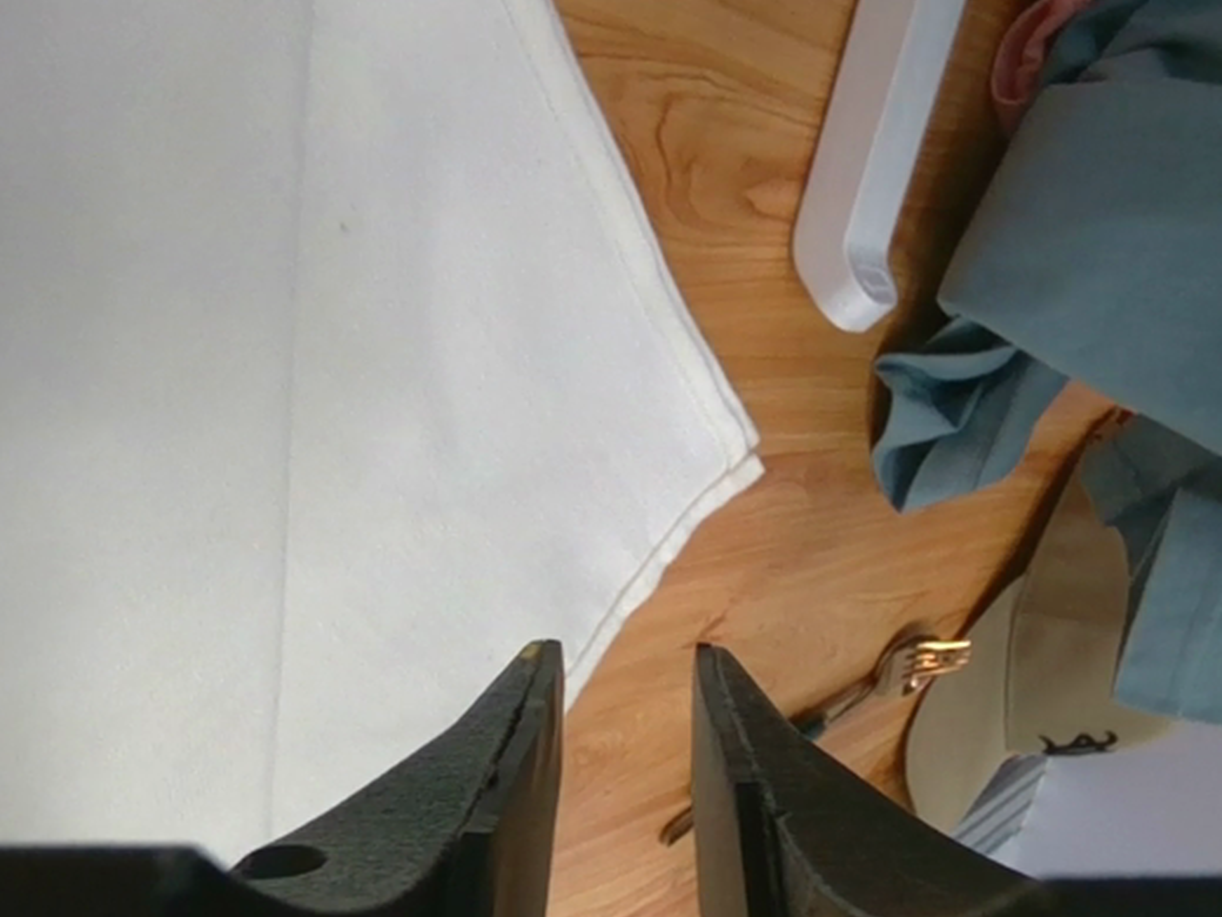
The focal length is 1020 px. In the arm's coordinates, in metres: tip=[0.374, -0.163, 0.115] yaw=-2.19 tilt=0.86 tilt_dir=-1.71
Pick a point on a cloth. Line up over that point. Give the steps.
Cloth: at (168, 410)
Going straight down, the gripper lands at: (262, 444)
Gap right in the image ≈ -0.018 m
Gap up in the image ≈ 0.013 m
Image right, in the arm's axes = (cos(yaw), sin(yaw)) = (cos(-2.19), sin(-2.19)) = (-0.580, -0.814)
Image up, in the arm's axes = (-sin(yaw), cos(yaw)) = (0.814, -0.580)
Move = gap right × image right + gap up × image up = -0.018 × (-0.580, -0.814) + 0.013 × (0.814, -0.580) = (0.021, 0.007) m
Goal = tip + move = (0.374, -0.163) + (0.021, 0.007) = (0.395, -0.156) m
Distance to move = √(0.021² + 0.007²) = 0.022 m
Lined up to begin with (within 0.02 m)? 0.022 ≥ 0.02, so no
